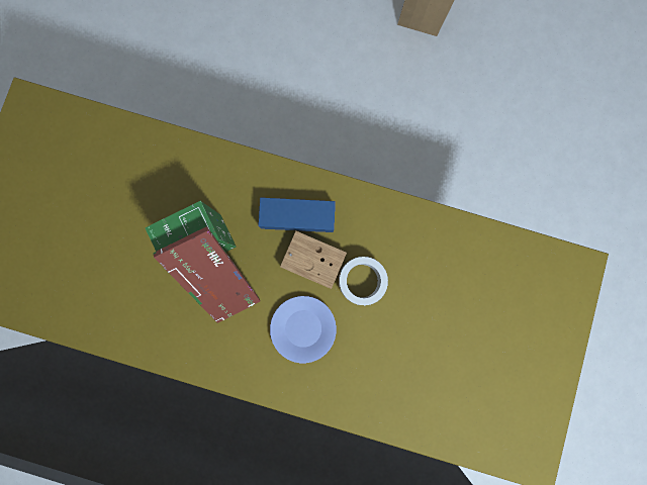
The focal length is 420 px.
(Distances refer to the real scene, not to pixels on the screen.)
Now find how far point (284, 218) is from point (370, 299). 10.2 inches
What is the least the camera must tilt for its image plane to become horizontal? 5 deg
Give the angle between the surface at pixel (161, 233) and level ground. 0 deg
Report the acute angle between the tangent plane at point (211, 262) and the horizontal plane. 53 deg
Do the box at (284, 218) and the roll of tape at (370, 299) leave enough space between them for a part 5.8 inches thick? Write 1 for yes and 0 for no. 0
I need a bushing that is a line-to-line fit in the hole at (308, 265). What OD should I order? 1.0 inches
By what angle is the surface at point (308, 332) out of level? 0 deg
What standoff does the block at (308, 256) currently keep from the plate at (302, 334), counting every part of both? 1.3 inches
